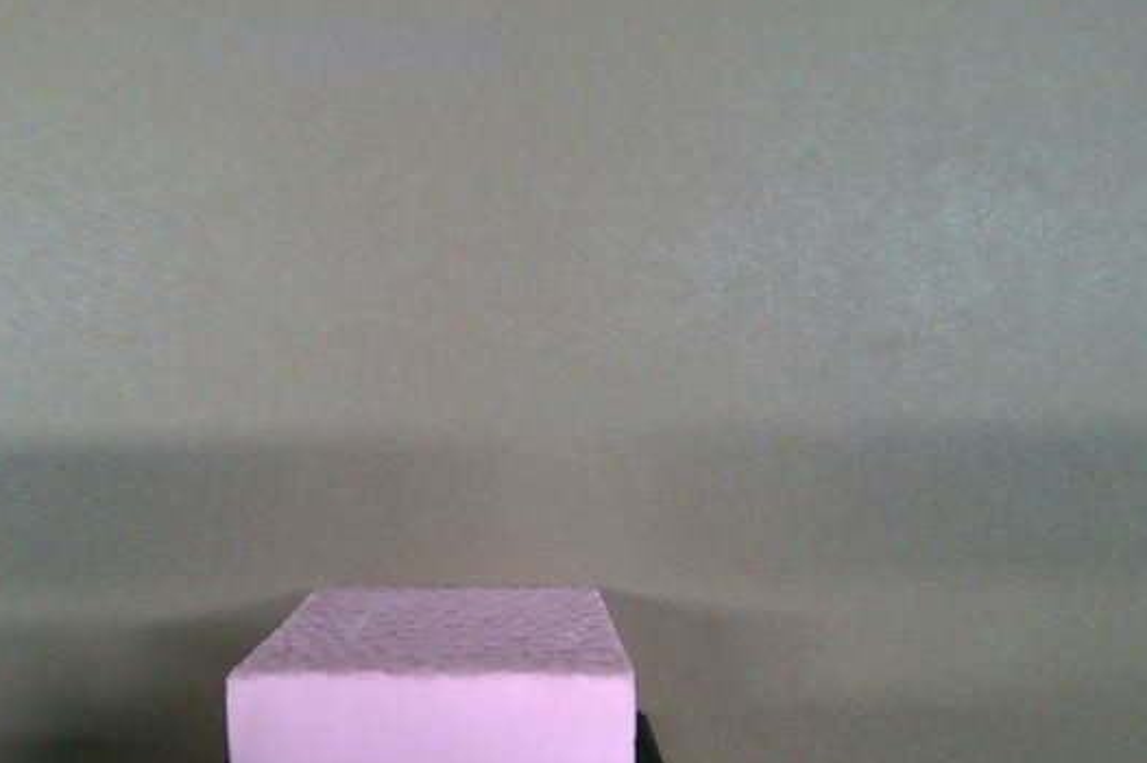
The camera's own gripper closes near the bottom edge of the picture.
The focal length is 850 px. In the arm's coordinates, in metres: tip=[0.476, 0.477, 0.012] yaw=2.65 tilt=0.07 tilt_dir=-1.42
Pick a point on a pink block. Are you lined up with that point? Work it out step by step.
Pink block: pixel (430, 740)
Going straight down, the gripper lands at: (450, 746)
Offset right in the image ≈ 0.002 m
Offset up in the image ≈ 0.019 m
Image right, in the arm's axes = (cos(yaw), sin(yaw)) = (cos(2.65), sin(2.65)) = (-0.882, 0.472)
Image up, in the arm's axes = (-sin(yaw), cos(yaw)) = (-0.472, -0.882)
Move = offset right × image right + offset up × image up = 0.002 × (-0.882, 0.472) + 0.019 × (-0.472, -0.882) = (-0.011, -0.016) m
New position = tip + move = (0.476, 0.477) + (-0.011, -0.016) = (0.465, 0.461) m
Length of the move = √((-0.011)² + (-0.016)²) = 0.019 m
Lined up (within 0.02 m)? 0.019 < 0.02, so yes
